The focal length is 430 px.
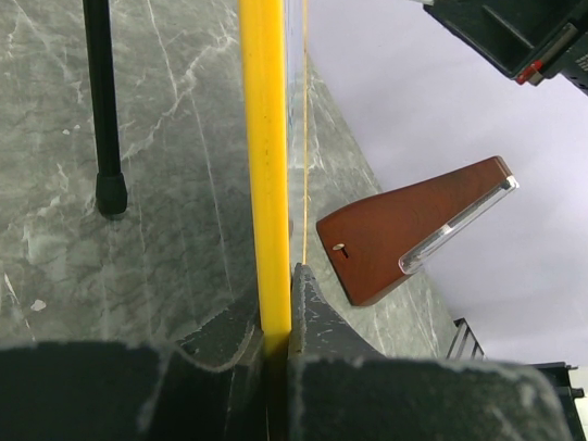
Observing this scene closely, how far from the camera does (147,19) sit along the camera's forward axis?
41.6 centimetres

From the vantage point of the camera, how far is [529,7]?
0.287 meters

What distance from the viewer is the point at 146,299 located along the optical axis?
10.65 inches

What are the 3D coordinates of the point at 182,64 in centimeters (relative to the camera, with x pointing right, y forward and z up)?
(-11.1, 42.6, 15.5)

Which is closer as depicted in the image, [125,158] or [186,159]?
[125,158]

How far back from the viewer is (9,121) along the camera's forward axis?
0.255 meters

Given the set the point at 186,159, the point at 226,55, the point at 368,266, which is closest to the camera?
the point at 186,159

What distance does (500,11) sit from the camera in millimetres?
290

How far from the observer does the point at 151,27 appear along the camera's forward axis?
1.363ft

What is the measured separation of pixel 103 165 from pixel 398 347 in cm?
39.0

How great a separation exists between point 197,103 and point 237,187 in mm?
93

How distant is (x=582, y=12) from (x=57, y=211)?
0.361 meters

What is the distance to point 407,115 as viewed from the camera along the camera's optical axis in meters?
0.726

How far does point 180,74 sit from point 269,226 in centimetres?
38.2

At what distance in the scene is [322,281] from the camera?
1.445 ft

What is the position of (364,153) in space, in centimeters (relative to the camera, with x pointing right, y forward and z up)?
(12.9, 77.2, 12.1)

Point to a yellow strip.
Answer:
(263, 155)

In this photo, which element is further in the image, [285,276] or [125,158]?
[125,158]
